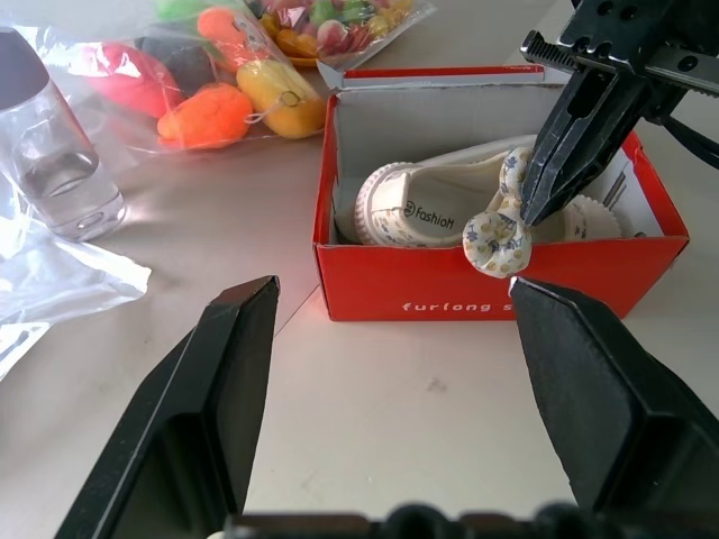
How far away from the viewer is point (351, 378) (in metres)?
0.253

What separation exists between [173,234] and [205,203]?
0.035 meters

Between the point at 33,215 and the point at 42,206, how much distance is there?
1.6 cm

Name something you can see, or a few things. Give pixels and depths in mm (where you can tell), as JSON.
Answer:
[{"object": "shoe", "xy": [449, 208], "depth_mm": 245}, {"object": "shoebox", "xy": [494, 291]}]

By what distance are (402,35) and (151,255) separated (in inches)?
14.47

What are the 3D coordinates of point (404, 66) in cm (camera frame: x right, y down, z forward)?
(4.5, -21.0, 45.0)

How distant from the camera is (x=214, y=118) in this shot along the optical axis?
340mm

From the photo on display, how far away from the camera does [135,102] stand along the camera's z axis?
1.078 feet

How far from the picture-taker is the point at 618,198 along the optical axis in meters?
0.264

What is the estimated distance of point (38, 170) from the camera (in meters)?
0.267

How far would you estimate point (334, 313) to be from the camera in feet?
0.871

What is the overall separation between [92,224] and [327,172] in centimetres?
17.1

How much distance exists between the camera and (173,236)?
0.317 metres

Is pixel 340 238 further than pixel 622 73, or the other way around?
pixel 340 238

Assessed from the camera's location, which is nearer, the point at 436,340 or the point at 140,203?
the point at 436,340

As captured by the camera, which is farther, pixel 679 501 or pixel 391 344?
pixel 391 344

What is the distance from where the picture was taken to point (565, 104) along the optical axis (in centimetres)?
18.6

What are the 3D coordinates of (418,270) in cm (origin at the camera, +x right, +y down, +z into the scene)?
(2.9, -0.1, 22.8)
